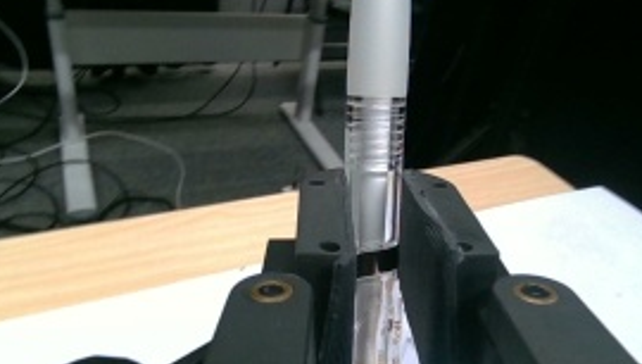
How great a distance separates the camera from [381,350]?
0.100 metres

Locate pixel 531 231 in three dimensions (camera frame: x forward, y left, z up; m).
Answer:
(0.445, -0.185, -0.044)

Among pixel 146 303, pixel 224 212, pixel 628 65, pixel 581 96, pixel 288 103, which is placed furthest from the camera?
pixel 288 103

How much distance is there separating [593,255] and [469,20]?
938 millimetres

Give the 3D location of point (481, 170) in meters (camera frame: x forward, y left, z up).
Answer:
(0.567, -0.178, 0.013)

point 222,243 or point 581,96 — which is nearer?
point 222,243

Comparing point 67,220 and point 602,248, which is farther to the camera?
point 67,220

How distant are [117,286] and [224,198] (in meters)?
1.127

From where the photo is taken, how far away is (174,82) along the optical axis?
2.038m

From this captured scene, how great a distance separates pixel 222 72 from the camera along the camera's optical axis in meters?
2.176

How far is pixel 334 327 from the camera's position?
79 mm

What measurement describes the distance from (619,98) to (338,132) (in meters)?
1.081

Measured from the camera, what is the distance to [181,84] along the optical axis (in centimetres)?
202.3

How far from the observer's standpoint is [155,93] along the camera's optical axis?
1.926 m

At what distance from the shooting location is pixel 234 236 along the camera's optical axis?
41.6 centimetres

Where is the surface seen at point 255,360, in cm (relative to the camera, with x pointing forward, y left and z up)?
(6.0, 0.8, -2.1)

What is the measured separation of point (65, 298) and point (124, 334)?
0.224ft

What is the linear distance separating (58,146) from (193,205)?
1.490ft

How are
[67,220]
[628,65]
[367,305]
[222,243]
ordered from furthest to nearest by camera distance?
[67,220] > [628,65] > [222,243] > [367,305]

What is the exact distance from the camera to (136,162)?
1550mm

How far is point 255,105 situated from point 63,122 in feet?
2.255

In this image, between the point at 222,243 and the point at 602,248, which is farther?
the point at 602,248

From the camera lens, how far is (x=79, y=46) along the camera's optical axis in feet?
5.195
